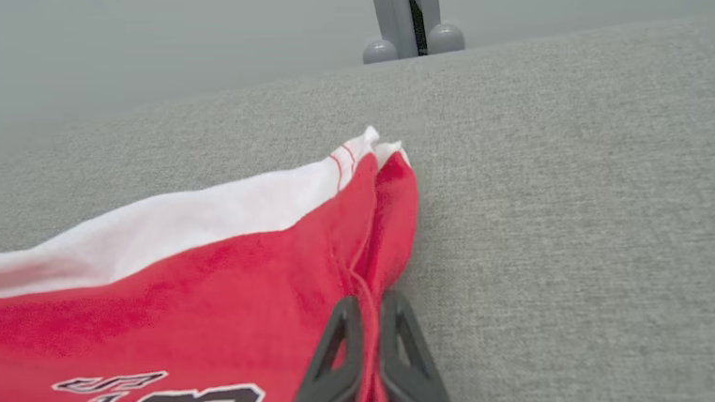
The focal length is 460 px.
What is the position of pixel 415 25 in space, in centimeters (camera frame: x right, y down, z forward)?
(6.3, -19.0, 53.6)

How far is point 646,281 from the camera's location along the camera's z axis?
0.404 ft

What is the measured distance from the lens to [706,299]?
115mm

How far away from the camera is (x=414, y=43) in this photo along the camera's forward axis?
546mm

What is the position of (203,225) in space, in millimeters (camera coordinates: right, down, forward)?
(-55, 9, 167)

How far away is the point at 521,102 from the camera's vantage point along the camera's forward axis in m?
0.198

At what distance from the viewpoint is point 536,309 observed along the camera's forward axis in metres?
0.124

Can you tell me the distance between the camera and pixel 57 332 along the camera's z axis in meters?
0.149

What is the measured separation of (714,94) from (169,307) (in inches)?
8.29

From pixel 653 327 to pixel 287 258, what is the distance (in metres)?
0.105

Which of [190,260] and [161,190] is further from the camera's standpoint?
[161,190]

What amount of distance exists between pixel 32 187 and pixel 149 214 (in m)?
0.123

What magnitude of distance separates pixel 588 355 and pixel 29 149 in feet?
1.064

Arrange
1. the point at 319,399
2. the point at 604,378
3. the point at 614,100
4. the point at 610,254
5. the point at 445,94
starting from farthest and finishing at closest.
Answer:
1. the point at 445,94
2. the point at 614,100
3. the point at 610,254
4. the point at 604,378
5. the point at 319,399

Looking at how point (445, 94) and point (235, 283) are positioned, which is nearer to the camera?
point (235, 283)

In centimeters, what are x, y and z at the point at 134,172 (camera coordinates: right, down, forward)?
(-10.8, -1.4, 23.0)

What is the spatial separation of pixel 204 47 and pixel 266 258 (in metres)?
0.480

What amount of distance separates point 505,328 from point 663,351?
0.125 feet

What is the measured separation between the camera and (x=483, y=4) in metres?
0.512

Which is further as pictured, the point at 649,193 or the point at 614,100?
the point at 614,100

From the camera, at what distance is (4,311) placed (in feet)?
0.514

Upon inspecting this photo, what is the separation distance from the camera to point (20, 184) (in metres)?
0.255

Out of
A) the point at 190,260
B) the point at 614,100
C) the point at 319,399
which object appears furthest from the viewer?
the point at 614,100
